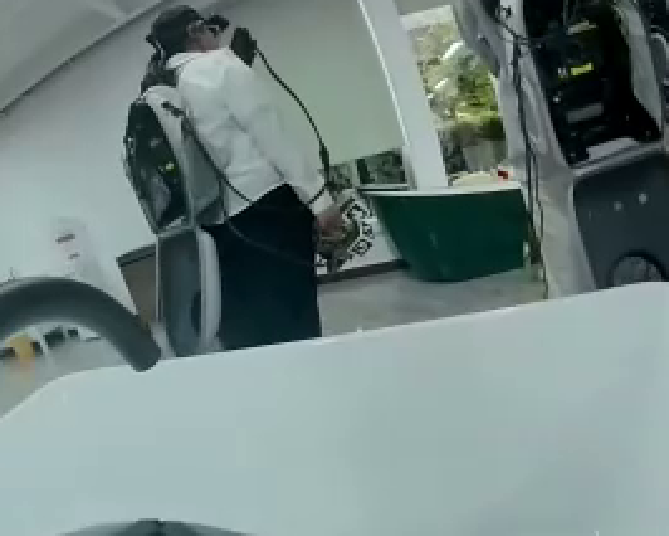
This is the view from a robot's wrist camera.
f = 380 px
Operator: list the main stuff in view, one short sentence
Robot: There's a person in a white top with headgear and a backpack rig, a green tub-like object, another rig with exposed electronics, a curved grey tube, a white surface in front, and plants outside a window.
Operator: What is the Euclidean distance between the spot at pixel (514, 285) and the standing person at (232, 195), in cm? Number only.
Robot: 199
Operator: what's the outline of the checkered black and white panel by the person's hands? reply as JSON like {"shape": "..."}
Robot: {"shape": "roughly square"}
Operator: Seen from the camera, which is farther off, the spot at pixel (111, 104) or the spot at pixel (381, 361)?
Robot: spot at pixel (111, 104)
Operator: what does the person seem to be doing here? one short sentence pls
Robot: They seem to be operating a handheld device while wearing a cabled backpack rig and headgear.
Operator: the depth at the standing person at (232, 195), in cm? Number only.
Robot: 106
